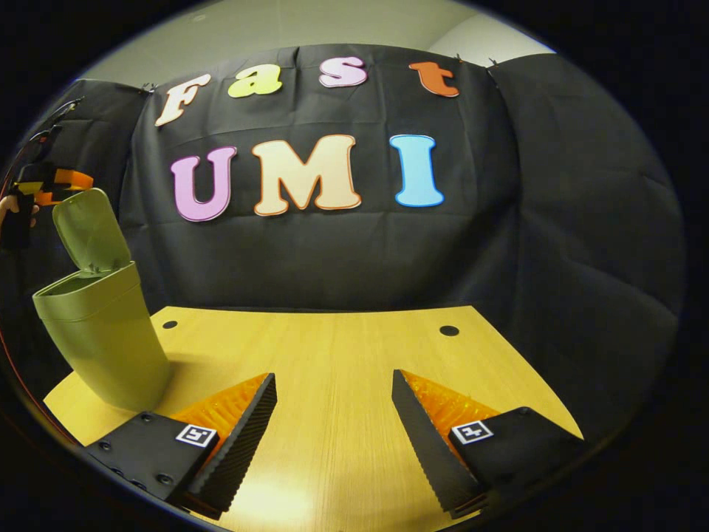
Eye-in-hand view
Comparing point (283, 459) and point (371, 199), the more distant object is point (371, 199).
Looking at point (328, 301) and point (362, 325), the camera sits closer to point (362, 325).
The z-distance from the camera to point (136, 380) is 21.8cm.
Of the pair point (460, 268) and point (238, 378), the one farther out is point (460, 268).
